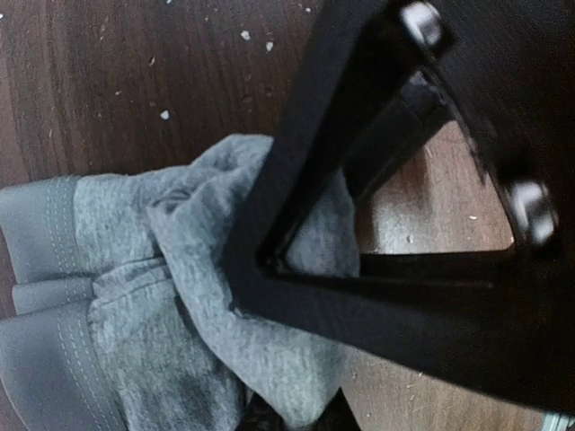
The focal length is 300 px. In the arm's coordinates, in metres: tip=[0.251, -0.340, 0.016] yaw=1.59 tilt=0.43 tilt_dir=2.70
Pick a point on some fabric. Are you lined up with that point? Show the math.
Fabric: pixel (182, 358)
Spot straight below the gripper: (291, 363)
Offset right in the image ≈ -0.036 m
Offset up in the image ≈ 0.015 m
Image right, in the arm's axes = (cos(yaw), sin(yaw)) = (cos(1.59), sin(1.59)) = (-0.019, 1.000)
Image up, in the arm's axes = (-sin(yaw), cos(yaw)) = (-1.000, -0.019)
Move = offset right × image right + offset up × image up = -0.036 × (-0.019, 1.000) + 0.015 × (-1.000, -0.019) = (-0.014, -0.036) m
New position = tip + move = (0.251, -0.340) + (-0.014, -0.036) = (0.237, -0.376) m
Distance to move = √((-0.014)² + (-0.036)²) = 0.039 m
Lined up (within 0.02 m)? 0.039 ≥ 0.02, so no
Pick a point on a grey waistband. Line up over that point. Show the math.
Grey waistband: pixel (57, 388)
Spot straight below the gripper: (291, 363)
Offset right in the image ≈ -0.081 m
Offset up in the image ≈ 0.002 m
Image right, in the arm's axes = (cos(yaw), sin(yaw)) = (cos(1.59), sin(1.59)) = (-0.019, 1.000)
Image up, in the arm's axes = (-sin(yaw), cos(yaw)) = (-1.000, -0.019)
Move = offset right × image right + offset up × image up = -0.081 × (-0.019, 1.000) + 0.002 × (-1.000, -0.019) = (0.000, -0.081) m
New position = tip + move = (0.251, -0.340) + (0.000, -0.081) = (0.251, -0.421) m
Distance to move = √(0.000² + (-0.081)²) = 0.081 m
Lined up to begin with (within 0.02 m)? 0.081 ≥ 0.02, so no
